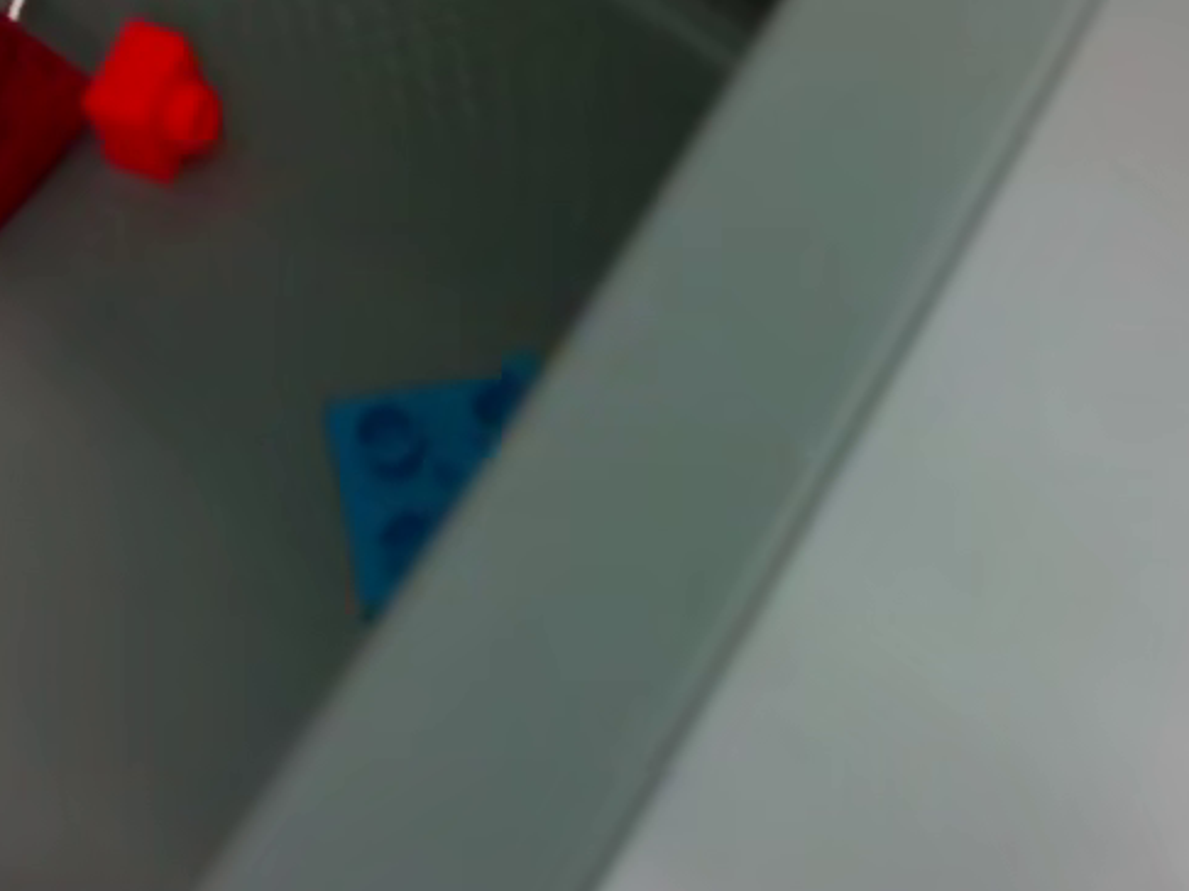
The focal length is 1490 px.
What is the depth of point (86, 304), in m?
0.219
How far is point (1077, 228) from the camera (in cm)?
23.1
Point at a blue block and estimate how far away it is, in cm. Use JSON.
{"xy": [409, 446], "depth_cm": 20.5}
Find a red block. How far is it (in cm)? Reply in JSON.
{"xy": [155, 111], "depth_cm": 21.7}
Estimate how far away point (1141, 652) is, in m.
0.211
